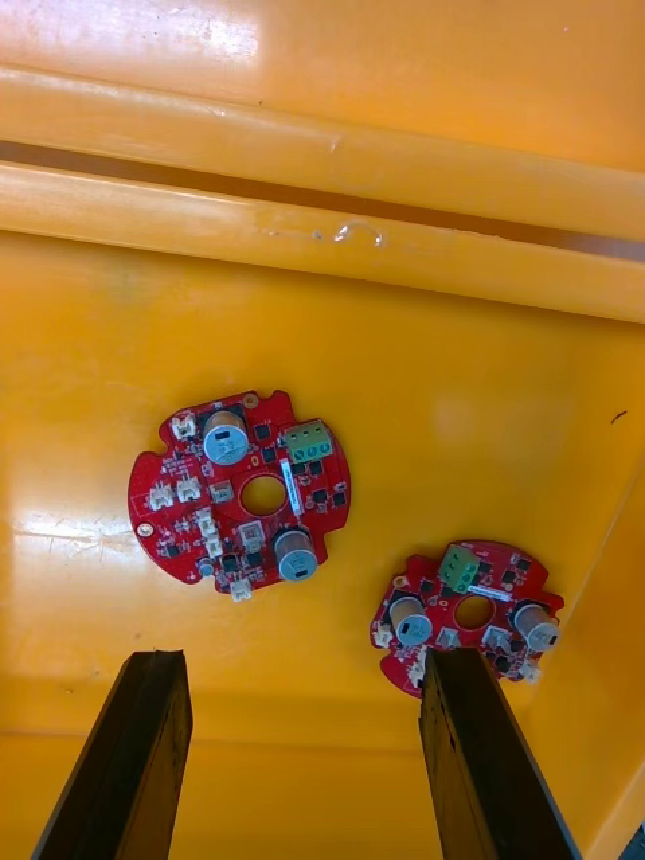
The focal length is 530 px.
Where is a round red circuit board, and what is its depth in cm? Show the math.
Pixel: (188, 515)
Edge pixels: (136, 532), (343, 456)
Apparent size = sqrt((343 - 136)**2 + (532 - 456)**2) = 221 px
Real size ~ 9.0 cm
Depth = focal length * real size / apparent size = 530 * 9.0 / 221 = 21.6 cm
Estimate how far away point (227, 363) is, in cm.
20.4
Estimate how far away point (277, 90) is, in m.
0.17
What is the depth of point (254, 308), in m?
0.20
